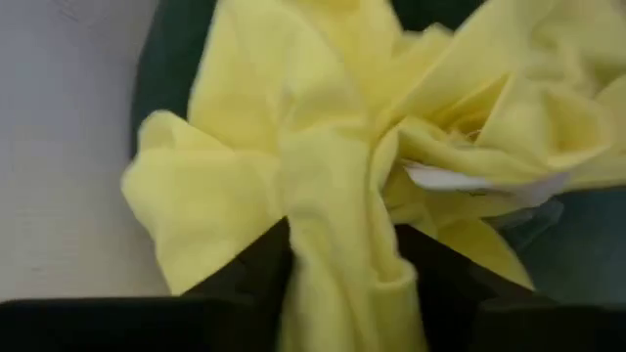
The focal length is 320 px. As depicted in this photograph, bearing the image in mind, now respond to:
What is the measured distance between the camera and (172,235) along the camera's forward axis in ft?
0.378

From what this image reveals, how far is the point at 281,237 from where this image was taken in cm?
8.6

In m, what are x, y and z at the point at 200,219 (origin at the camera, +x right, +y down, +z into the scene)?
(-0.040, 0.015, 0.112)

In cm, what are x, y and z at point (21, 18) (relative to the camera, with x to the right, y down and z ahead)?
(-16.9, -9.3, 18.1)

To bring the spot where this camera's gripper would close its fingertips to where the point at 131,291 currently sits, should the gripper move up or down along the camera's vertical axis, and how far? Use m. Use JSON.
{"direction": "down", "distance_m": 0.036}

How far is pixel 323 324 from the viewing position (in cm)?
7.1

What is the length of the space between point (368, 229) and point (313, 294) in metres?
0.020

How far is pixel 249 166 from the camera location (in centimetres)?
11.1

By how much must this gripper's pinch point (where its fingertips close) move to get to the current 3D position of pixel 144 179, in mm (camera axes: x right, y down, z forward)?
(-78, -18, 17)

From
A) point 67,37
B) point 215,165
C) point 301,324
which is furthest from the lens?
point 67,37

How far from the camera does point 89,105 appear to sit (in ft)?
0.621

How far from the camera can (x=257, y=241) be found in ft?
0.279

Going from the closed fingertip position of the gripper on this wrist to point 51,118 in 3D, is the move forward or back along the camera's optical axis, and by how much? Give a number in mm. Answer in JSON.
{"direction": "forward", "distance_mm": 58}

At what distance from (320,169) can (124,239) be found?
0.130 m

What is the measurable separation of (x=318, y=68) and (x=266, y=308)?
0.064 m

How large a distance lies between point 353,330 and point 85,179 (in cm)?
16.4

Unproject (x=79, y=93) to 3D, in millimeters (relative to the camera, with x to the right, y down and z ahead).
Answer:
(-141, -51, 189)

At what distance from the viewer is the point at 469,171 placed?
0.297 feet

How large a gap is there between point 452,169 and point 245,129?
7.3 centimetres

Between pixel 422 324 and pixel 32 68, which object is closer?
pixel 422 324

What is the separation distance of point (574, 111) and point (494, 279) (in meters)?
0.067

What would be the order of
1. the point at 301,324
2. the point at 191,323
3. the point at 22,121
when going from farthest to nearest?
the point at 22,121
the point at 301,324
the point at 191,323

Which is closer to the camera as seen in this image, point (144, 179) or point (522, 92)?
point (522, 92)

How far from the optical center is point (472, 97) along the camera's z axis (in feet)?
0.310

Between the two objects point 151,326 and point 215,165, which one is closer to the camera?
point 151,326

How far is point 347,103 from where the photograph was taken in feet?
0.289

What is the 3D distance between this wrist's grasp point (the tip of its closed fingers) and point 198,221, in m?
0.052
